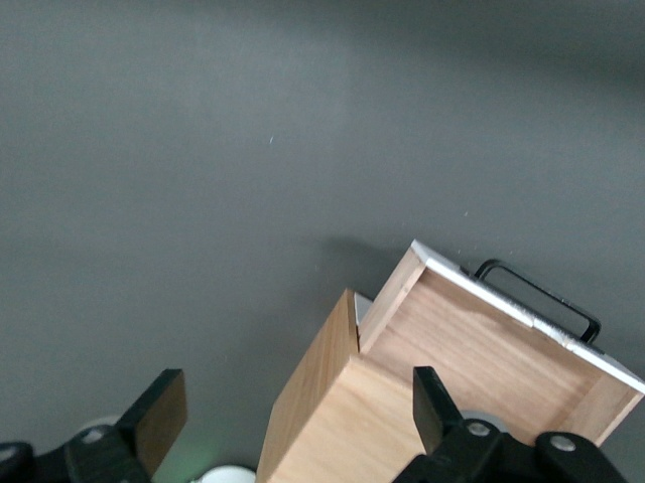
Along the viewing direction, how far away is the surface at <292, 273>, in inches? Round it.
24 in or so.
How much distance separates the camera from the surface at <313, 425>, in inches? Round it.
17 in or so.
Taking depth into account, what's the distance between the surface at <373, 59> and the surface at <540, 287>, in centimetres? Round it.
The distance is about 42 cm.
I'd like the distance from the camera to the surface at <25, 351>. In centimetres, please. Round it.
Estimated at 67 cm.
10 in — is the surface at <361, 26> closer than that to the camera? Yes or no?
no
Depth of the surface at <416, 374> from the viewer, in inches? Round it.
It's about 6 in away.
